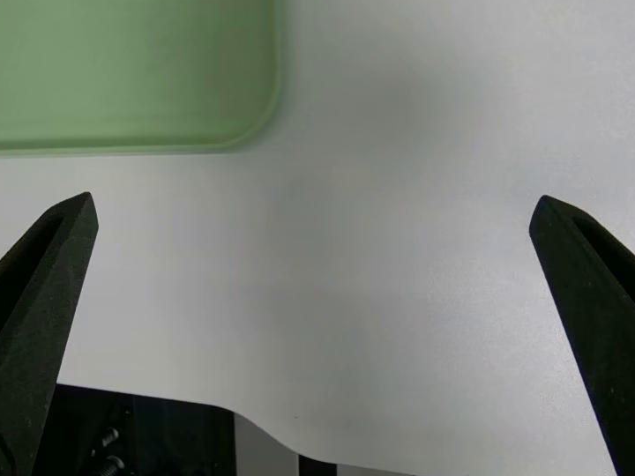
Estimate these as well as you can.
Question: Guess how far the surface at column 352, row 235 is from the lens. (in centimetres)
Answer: 27.8cm

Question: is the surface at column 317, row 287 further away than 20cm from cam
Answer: yes

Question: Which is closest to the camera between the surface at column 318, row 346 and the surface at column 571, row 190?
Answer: the surface at column 571, row 190

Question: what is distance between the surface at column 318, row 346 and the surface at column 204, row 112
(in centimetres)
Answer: 13.2cm

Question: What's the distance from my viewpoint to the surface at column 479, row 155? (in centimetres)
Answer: 25.8cm

